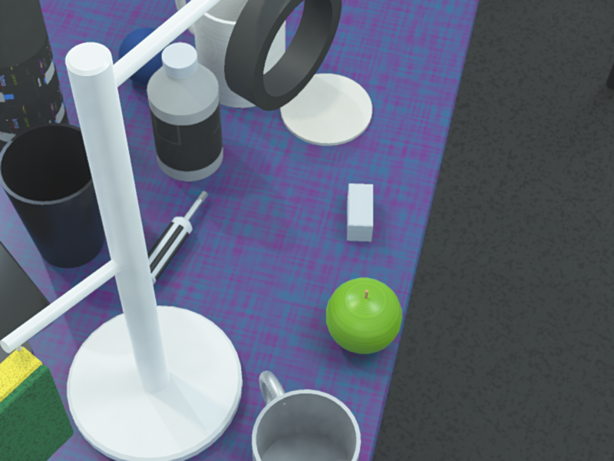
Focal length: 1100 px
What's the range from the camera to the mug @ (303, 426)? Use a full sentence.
The mug @ (303, 426) has a depth from the camera of 879 mm.
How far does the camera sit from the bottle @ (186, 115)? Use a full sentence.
From the viewpoint of this photo, the bottle @ (186, 115) is 960 mm away.
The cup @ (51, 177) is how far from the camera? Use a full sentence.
The distance between the camera and the cup @ (51, 177) comes out to 968 mm.
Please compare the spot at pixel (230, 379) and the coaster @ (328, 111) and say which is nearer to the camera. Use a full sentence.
Checking the spot at pixel (230, 379) against the coaster @ (328, 111), the one with less depth is the spot at pixel (230, 379).
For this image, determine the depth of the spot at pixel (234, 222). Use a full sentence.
The z-distance from the camera to the spot at pixel (234, 222) is 1011 mm.
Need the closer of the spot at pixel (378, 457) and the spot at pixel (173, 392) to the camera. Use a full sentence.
When the spot at pixel (378, 457) and the spot at pixel (173, 392) are compared by distance to the camera, the closer is the spot at pixel (173, 392).
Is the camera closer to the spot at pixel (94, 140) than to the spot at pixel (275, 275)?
Yes.
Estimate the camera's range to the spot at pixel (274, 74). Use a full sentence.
The range from the camera to the spot at pixel (274, 74) is 771 mm.
